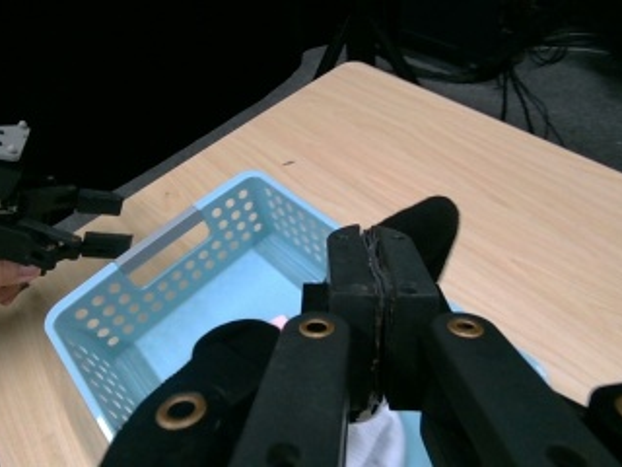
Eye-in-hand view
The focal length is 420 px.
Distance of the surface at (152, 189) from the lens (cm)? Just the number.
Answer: 53.0
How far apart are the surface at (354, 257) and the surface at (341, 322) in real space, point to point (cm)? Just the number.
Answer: 2.5
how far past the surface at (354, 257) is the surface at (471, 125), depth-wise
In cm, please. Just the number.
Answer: 41.7
